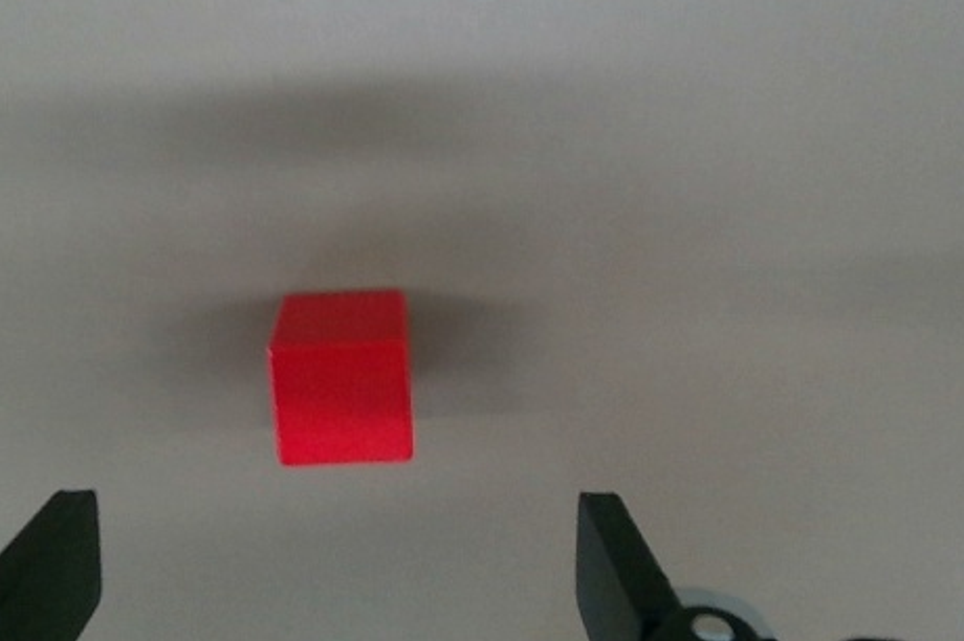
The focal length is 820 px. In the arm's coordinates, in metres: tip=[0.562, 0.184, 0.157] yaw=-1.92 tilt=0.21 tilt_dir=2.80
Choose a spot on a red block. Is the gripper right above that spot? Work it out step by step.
Red block: pixel (340, 342)
Spot straight below the gripper: (364, 239)
Gap right in the image: about -0.007 m
Gap up in the image: about -0.021 m
Image right, in the arm's axes = (cos(yaw), sin(yaw)) = (cos(-1.92), sin(-1.92)) = (-0.342, -0.940)
Image up, in the arm's axes = (-sin(yaw), cos(yaw)) = (0.940, -0.342)
Move = gap right * image right + gap up * image up = -0.007 * (-0.342, -0.940) + (-0.021) * (0.940, -0.342) = (-0.017, 0.014) m
Target = tip + move = (0.562, 0.184) + (-0.017, 0.014) = (0.545, 0.198) m
Length of the move = sqrt((-0.017)^2 + 0.014^2) = 0.022 m
Lined up (within 0.02 m)? 0.022 >= 0.02, so no
